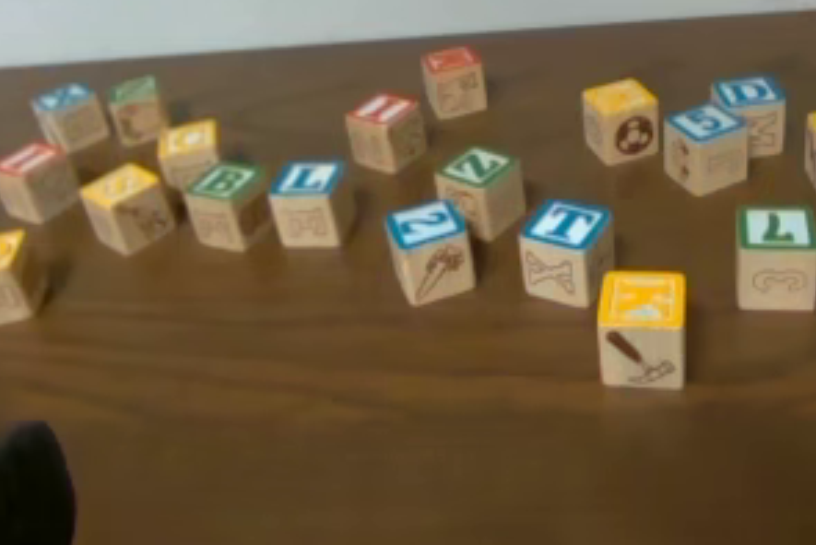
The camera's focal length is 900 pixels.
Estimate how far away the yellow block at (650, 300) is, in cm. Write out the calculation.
Real span ≈ 2.9 cm
Edge pixels: (601, 300), (684, 300)
Span in the image = 684 − 601 = 83 px
Depth = focal length × real span / span in the image = 900 × 2.9 / 83 = 31.4 cm
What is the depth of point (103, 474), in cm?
32.2
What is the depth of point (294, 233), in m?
0.424
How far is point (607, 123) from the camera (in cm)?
44.6
